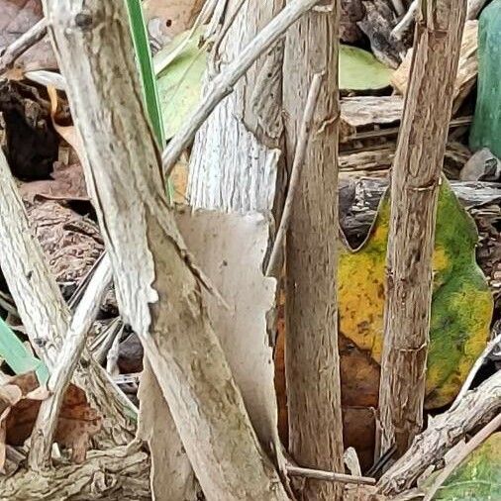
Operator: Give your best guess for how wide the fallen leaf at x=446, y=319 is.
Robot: 4.9 cm
